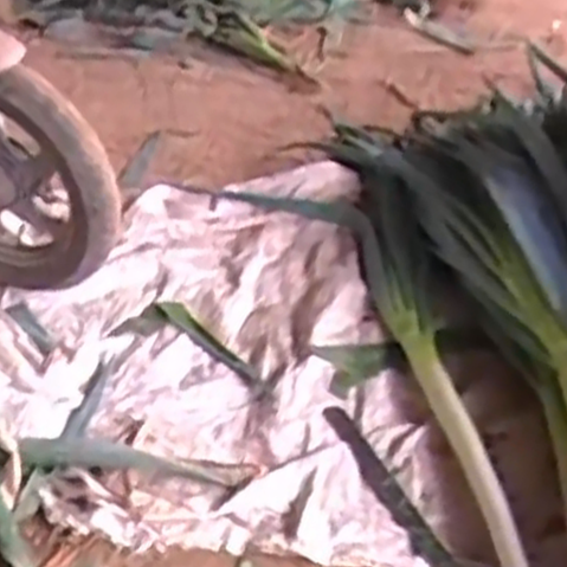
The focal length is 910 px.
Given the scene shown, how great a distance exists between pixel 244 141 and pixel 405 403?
0.72 m

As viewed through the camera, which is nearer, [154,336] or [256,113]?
[154,336]

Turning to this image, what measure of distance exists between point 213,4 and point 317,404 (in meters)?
1.30

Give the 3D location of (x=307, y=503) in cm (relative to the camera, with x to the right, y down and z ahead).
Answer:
(2.6, 24.1, 98.9)

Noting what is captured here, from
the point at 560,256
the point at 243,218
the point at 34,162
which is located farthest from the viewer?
the point at 243,218

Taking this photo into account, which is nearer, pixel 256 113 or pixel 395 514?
pixel 395 514

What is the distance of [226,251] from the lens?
1384 mm

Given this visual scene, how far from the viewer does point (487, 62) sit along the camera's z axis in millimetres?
1771

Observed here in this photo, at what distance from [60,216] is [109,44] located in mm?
853

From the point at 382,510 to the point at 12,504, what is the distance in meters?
0.41

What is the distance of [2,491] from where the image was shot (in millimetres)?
1002

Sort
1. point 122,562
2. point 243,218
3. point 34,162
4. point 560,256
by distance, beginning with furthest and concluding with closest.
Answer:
point 243,218 → point 34,162 → point 560,256 → point 122,562

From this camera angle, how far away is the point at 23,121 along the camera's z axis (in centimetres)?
112.6

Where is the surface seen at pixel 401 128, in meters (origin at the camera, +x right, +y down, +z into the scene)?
(0.211, -0.277, 1.648)

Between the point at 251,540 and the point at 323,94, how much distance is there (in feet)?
3.43

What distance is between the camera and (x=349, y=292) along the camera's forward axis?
4.149 feet

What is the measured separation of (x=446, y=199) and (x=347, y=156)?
27.9cm

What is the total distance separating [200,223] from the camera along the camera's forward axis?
141.4cm

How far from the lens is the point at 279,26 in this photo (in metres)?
2.07

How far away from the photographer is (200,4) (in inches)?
83.30

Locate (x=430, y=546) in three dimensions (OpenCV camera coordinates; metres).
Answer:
(0.150, 0.270, 0.934)

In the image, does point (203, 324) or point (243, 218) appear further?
point (243, 218)

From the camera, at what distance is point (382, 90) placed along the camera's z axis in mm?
1796
